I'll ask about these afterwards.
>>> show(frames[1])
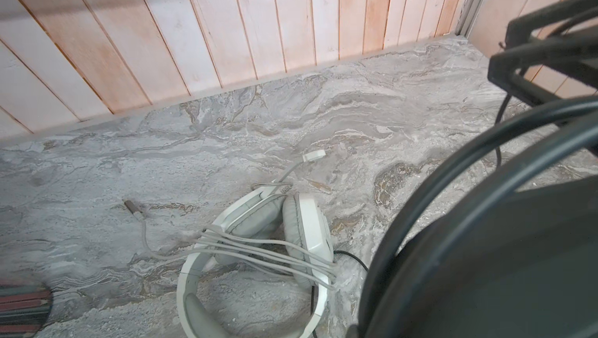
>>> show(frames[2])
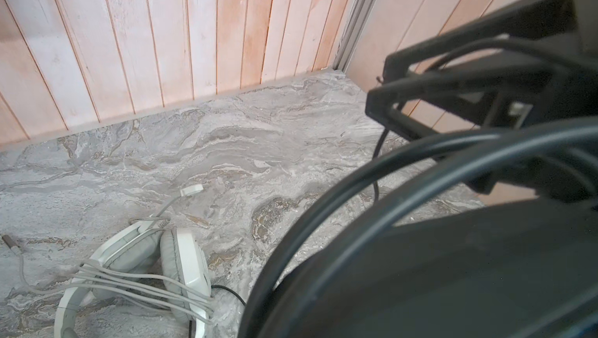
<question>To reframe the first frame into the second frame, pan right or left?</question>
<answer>right</answer>
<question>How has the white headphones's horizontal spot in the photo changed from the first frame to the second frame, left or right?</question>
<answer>left</answer>
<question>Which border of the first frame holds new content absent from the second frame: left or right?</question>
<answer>left</answer>
